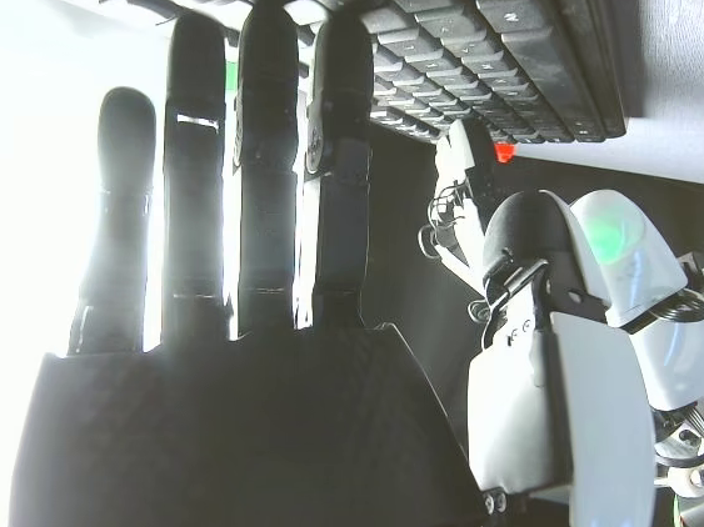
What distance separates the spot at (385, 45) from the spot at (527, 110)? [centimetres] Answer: 11.1 cm
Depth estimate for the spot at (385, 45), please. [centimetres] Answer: 15.8 cm
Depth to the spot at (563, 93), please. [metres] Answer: 0.192 m
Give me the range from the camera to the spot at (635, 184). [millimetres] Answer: 597 mm
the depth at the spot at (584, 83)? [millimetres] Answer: 185 mm
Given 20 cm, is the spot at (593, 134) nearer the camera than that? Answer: nope
